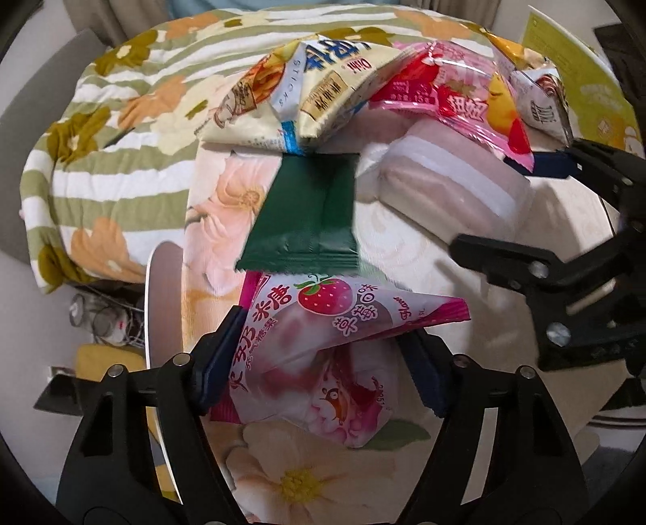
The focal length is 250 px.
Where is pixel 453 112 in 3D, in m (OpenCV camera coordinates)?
(0.082, -0.084, 0.124)

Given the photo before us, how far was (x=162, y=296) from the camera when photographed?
0.332 ft

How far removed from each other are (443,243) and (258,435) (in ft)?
0.49

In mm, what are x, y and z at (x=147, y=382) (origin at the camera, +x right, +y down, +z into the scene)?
(-57, 44, 57)

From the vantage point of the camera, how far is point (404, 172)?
0.12 meters

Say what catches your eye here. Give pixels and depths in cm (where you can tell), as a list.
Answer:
- pink-striped bag (448, 96): 11.8 cm
- cream Oishi bag (306, 89): 9.5 cm
- dark green packet (306, 218): 10.7 cm
- floral tablecloth (306, 476)
- frosted white pack (451, 181): 11.0 cm
- pink strawberry candy bag (318, 347): 7.2 cm

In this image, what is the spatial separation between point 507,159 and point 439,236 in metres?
0.07

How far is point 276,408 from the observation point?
0.07m

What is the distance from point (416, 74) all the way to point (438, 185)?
74mm

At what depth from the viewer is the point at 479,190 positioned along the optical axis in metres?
0.11

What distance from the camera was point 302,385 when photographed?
0.07 metres

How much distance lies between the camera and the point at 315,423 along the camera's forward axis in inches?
2.69

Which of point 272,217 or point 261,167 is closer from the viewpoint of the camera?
point 272,217

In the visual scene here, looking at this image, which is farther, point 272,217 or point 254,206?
point 254,206

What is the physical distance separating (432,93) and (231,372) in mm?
176

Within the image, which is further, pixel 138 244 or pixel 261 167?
pixel 138 244

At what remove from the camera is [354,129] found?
0.542 feet

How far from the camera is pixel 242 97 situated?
13.5 cm
